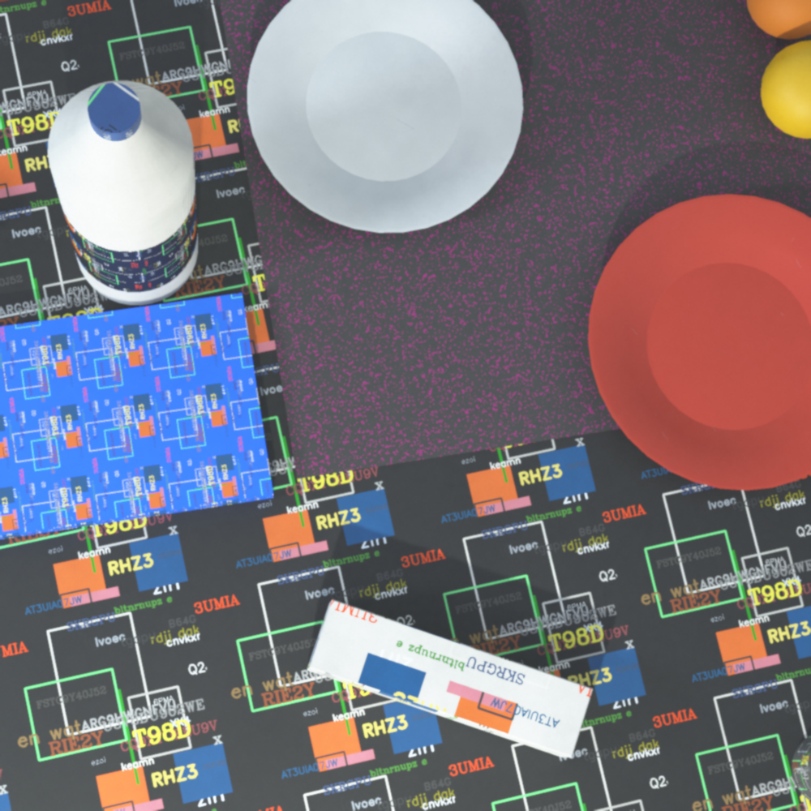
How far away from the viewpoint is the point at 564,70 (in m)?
1.48

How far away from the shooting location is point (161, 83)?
144.9cm

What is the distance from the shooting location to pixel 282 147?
1.43 meters

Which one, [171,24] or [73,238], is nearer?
[73,238]

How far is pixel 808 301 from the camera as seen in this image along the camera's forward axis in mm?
1458

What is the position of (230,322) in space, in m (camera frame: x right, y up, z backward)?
(-0.125, 0.060, -1.407)

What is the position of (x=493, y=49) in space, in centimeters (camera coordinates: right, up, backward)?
(6.5, 26.4, -145.8)

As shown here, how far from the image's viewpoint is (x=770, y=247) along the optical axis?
1.46 m

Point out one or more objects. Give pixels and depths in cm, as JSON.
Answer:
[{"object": "plate", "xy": [711, 341], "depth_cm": 144.8}]

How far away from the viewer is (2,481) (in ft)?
4.50

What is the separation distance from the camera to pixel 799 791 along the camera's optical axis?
4.596ft

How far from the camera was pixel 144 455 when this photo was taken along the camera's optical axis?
1385 mm

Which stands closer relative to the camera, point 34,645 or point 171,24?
point 34,645

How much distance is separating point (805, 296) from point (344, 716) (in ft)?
1.51

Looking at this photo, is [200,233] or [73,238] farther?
[200,233]

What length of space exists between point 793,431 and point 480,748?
1.066 ft

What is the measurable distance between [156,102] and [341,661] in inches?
16.06

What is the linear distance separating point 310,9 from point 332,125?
87 millimetres
